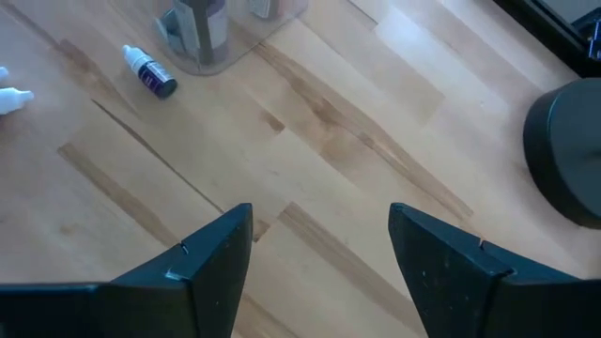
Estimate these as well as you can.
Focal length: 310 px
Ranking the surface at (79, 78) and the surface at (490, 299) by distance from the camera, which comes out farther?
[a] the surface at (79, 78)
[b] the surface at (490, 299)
[a]

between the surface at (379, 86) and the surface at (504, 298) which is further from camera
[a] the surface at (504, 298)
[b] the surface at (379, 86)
[b]

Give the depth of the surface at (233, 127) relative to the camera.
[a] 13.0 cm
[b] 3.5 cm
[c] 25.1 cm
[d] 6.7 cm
[c]

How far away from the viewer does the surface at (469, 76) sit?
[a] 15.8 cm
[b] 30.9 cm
[b]

